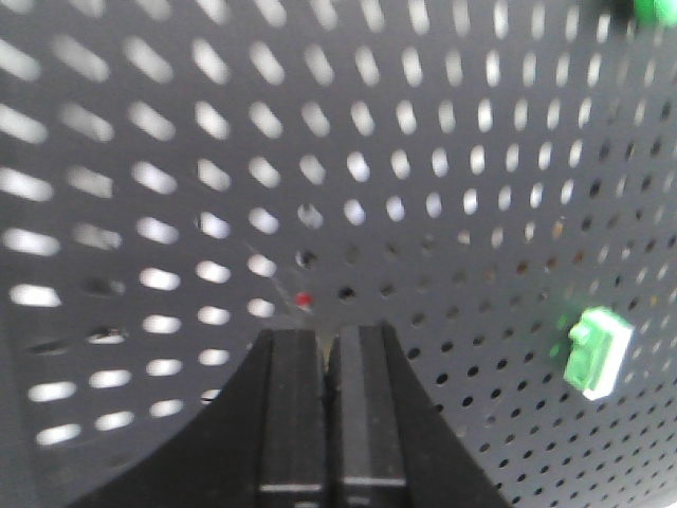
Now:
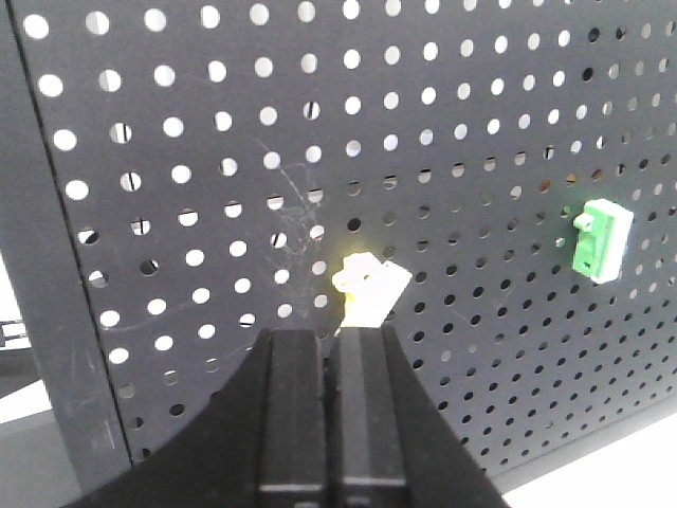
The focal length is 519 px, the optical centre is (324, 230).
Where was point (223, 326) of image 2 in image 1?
hidden
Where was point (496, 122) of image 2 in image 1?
[501, 232]
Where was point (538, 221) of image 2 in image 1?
[534, 329]
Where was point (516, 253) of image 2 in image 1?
[510, 361]
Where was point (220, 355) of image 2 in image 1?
hidden
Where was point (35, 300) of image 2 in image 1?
out of view
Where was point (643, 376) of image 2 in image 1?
[623, 480]
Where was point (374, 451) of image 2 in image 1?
on the gripper
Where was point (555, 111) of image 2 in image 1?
[560, 223]
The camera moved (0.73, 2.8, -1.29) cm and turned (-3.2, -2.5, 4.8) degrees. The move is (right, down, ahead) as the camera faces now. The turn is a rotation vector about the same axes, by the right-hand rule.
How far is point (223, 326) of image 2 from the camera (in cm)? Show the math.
In image 1: hidden, so can't triangulate
Depth ≈ 20.5 cm
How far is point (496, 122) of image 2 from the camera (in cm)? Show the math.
In image 1: (501, 232)
Lens distortion: small
Corrected for the turn = (501, 232) rotated by (3.2, 2.5, -4.8) degrees = (525, 187)
Shift in y = 187 - 122 = 65 px
Pixels from centre = 187 - 230 = -43 px
Depth = (focal length · move down - pixels from centre · move ahead) / shift = (519 · 2.8 - (-43) · (-1.29)) / 65 = (1453.2 - 55.47) / 65 = 1397.73 / 65 = 21.5 cm
